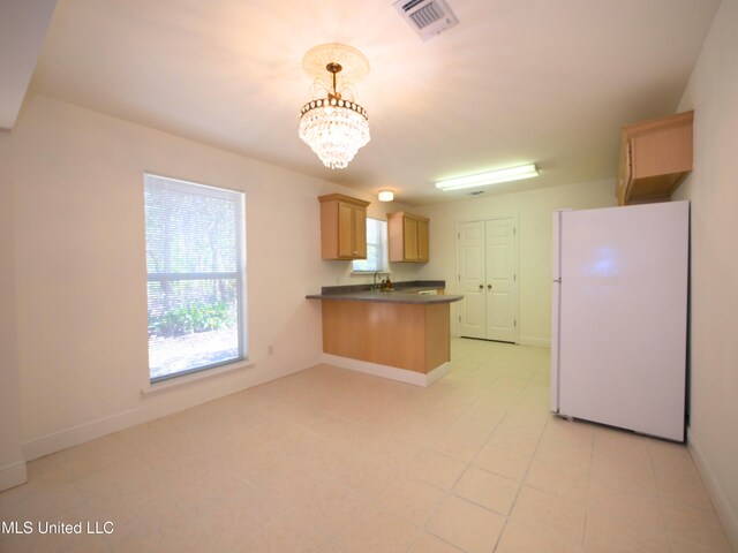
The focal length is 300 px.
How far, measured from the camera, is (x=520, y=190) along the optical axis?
498 cm

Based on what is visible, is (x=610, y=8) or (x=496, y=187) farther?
(x=496, y=187)

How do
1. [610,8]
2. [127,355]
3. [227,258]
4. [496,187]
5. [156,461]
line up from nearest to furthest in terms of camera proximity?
1. [610,8]
2. [156,461]
3. [127,355]
4. [227,258]
5. [496,187]

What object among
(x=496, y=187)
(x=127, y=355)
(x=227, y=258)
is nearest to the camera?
(x=127, y=355)

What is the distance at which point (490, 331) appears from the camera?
5.45m

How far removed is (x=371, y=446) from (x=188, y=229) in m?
2.58

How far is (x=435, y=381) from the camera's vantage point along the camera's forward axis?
11.4 feet

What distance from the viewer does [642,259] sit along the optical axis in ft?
7.31

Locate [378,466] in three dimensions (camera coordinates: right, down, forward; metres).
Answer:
(0.06, 1.24, 1.98)

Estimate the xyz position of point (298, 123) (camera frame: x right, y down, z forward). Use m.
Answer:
(-0.62, -1.34, 2.64)

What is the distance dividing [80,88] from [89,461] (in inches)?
102

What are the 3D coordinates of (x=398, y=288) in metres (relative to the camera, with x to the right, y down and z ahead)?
(0.56, 0.23, 5.73)

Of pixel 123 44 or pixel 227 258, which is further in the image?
pixel 227 258

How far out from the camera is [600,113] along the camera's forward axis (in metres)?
2.53

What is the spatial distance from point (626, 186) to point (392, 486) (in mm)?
2955

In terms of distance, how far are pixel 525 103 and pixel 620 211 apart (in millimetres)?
1114

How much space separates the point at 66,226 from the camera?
7.40ft

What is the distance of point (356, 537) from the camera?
4.73 ft

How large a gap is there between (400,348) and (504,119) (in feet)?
8.32

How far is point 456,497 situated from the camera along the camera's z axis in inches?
66.7

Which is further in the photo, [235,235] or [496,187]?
[496,187]

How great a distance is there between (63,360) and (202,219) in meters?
1.56

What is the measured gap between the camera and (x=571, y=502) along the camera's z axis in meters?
1.64
